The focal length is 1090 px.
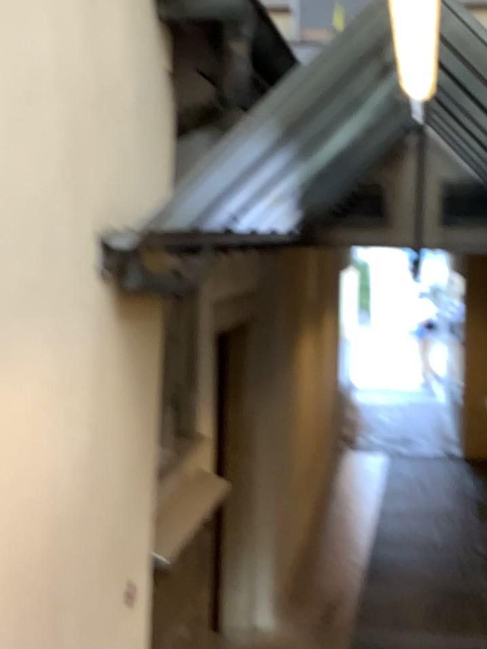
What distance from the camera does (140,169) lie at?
140 inches

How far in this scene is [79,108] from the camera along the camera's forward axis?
298 centimetres

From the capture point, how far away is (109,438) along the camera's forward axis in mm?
3521

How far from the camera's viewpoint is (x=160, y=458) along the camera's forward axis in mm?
4666

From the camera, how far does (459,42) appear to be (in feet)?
11.1

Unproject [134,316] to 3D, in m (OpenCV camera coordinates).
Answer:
(-0.37, -0.03, 3.75)

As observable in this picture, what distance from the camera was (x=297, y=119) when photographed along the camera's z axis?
12.0ft

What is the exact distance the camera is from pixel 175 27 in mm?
3724

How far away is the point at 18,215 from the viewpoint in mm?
2629

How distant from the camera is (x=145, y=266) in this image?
3.55m
